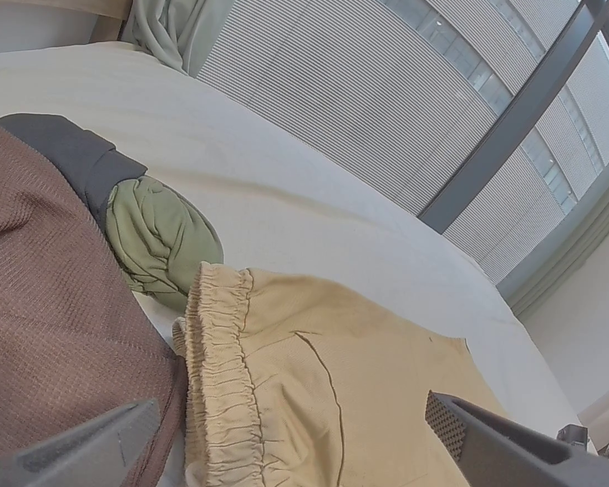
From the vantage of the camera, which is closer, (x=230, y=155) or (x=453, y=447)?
(x=453, y=447)

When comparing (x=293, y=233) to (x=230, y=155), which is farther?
(x=230, y=155)

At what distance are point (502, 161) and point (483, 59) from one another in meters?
0.478

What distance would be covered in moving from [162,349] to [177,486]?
0.262 ft

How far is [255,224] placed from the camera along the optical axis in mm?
367

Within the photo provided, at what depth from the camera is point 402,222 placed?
95.9cm

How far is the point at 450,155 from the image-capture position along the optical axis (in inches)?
51.85

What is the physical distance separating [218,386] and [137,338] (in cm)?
6.3

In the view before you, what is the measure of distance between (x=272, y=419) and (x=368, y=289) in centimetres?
30.9

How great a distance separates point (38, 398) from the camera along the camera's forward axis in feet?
0.264

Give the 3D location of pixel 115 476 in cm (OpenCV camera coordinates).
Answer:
(-5.0, 6.3, 5.4)

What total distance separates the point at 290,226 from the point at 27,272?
335 millimetres

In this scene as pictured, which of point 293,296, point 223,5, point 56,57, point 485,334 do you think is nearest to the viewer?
point 293,296

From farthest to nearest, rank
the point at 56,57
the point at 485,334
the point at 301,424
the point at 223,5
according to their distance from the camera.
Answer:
the point at 223,5, the point at 485,334, the point at 56,57, the point at 301,424

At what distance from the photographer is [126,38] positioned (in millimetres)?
735

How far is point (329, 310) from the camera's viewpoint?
22.7cm

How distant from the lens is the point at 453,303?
630 mm

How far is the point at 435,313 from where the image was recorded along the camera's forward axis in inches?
19.96

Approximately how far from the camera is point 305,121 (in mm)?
1158

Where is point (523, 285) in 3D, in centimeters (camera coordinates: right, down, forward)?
(135.8, 24.6, 152.7)

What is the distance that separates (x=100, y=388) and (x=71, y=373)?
0.051 feet

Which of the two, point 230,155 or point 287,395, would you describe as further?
point 230,155

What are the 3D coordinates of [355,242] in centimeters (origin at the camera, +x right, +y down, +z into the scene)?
(9.4, -0.3, 52.9)
